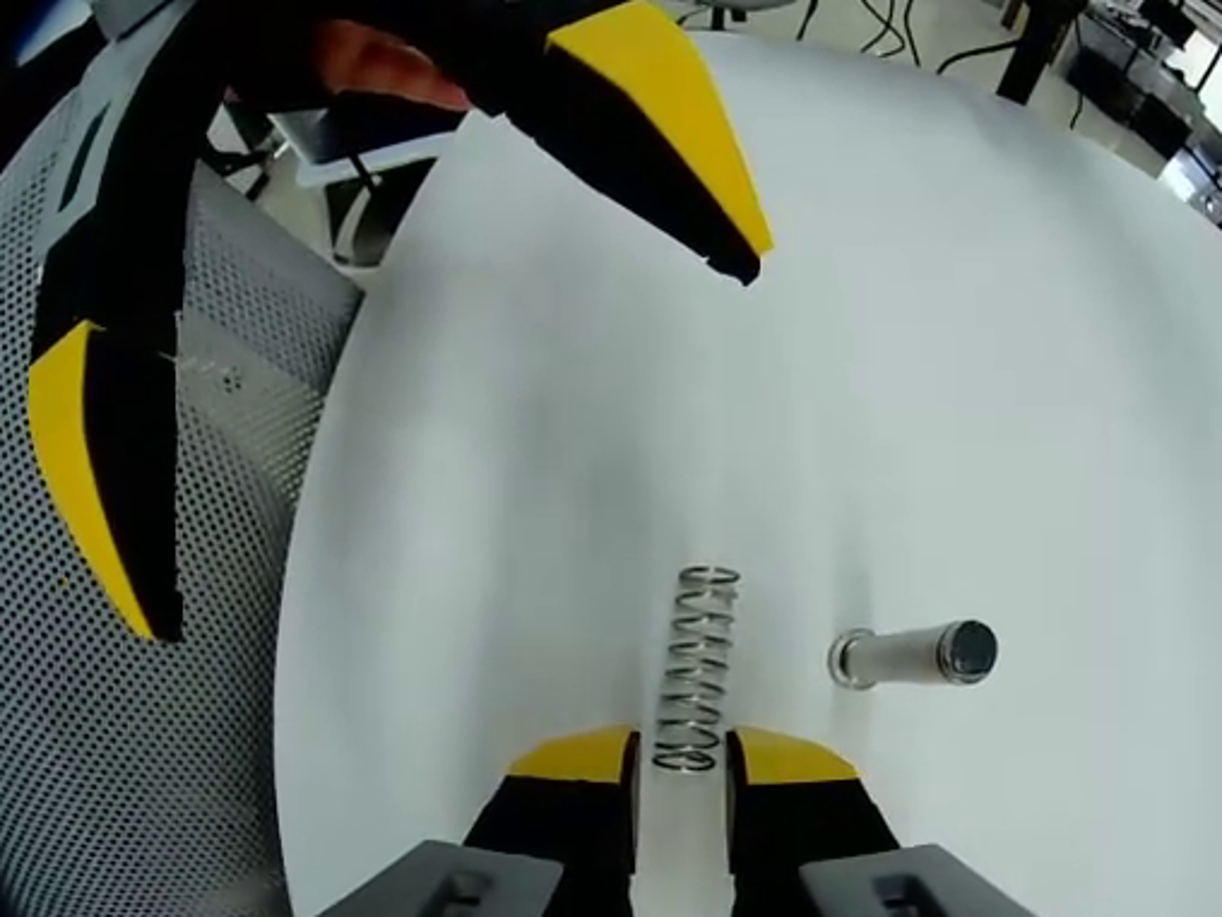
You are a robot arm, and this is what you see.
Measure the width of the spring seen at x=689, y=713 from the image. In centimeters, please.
1.5
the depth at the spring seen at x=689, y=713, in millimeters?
121
